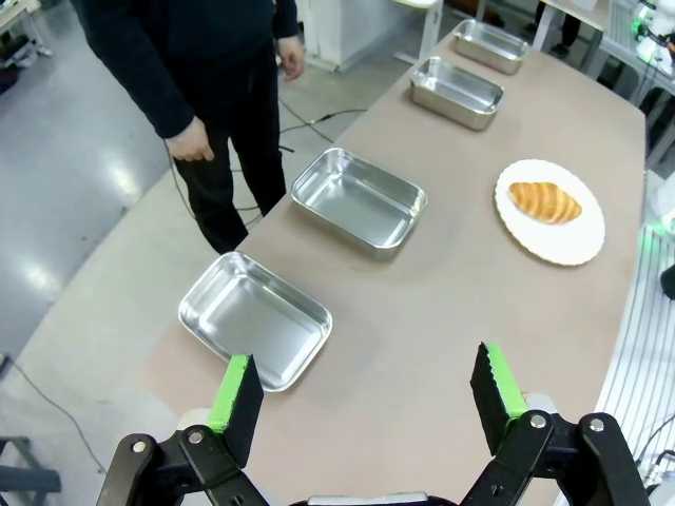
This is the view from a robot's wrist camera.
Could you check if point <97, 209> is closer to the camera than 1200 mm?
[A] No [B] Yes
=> A
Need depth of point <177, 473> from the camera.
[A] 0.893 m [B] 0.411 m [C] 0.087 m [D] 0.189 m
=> C
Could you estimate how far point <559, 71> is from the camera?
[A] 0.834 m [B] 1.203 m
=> A
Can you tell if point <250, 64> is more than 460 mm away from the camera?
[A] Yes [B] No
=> A
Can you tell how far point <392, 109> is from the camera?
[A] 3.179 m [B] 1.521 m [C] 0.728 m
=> C
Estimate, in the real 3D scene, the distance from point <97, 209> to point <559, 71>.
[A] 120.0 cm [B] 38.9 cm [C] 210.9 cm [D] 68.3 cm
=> C
